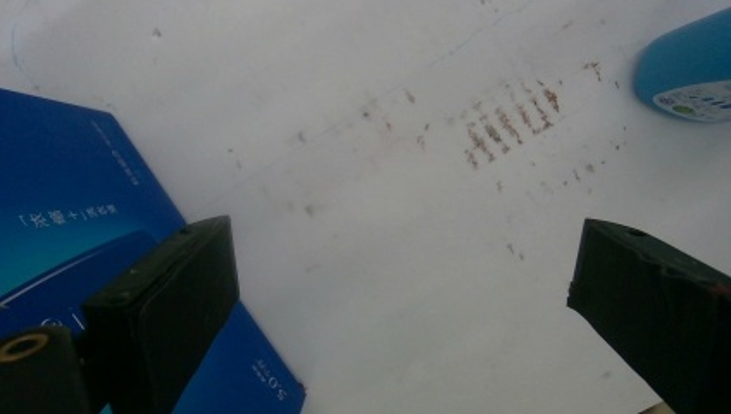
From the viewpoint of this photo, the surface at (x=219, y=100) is 0.256m away.
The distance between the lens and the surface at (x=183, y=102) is 0.256m.
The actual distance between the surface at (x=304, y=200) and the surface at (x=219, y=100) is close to 0.089m.
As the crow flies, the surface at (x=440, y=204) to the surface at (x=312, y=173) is 0.091m.
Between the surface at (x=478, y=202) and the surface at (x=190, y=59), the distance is 0.220m.
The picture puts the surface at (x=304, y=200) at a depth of 0.263m.
